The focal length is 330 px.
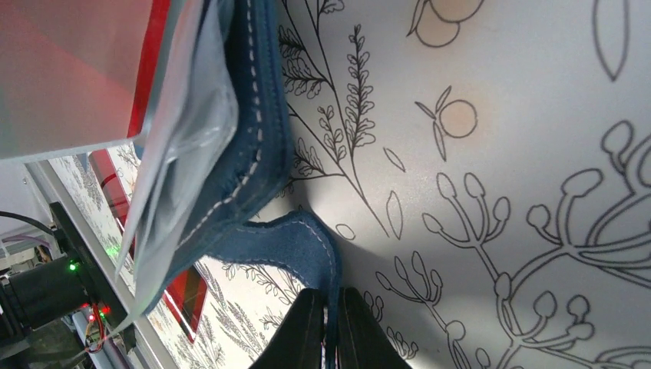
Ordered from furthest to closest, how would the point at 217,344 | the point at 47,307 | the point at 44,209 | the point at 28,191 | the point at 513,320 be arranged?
1. the point at 28,191
2. the point at 44,209
3. the point at 47,307
4. the point at 217,344
5. the point at 513,320

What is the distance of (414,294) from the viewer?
0.079m

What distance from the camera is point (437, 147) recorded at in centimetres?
6.3

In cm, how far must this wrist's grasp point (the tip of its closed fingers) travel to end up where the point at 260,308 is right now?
5.3

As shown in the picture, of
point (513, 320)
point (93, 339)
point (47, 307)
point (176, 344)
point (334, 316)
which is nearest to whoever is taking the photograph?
point (513, 320)

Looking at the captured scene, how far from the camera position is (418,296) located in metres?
0.078

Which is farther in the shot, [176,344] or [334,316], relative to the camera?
[176,344]

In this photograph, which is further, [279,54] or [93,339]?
[93,339]

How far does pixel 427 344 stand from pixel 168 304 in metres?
0.207

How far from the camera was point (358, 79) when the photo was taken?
0.230ft

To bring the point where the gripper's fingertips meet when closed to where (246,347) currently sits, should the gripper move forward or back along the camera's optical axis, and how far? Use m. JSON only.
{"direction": "forward", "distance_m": 0.065}

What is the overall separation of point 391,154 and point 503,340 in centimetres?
4.5

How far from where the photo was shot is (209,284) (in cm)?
16.5

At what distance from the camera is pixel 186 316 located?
211 millimetres

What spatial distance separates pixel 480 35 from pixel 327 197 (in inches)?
2.01

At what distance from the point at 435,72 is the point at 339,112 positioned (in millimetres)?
24

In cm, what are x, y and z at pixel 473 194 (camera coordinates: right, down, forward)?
(2.7, 0.1, 6.2)

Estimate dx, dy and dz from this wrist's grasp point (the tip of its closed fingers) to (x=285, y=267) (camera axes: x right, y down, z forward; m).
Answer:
(-0.016, -0.008, 0.014)

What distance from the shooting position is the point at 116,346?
399 millimetres

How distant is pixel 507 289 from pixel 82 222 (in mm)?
428

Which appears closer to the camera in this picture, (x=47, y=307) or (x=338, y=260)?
(x=338, y=260)

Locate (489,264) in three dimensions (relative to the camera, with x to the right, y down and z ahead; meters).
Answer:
(0.032, 0.015, 0.064)

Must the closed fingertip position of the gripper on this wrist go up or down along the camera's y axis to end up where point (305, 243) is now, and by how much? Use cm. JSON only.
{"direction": "up", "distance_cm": 1.7}

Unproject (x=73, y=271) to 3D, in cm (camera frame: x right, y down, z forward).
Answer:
(-27.8, 9.2, 35.7)

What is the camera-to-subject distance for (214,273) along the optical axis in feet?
0.510

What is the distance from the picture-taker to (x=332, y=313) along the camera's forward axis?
0.295ft

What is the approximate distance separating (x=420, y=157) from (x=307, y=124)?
0.031m
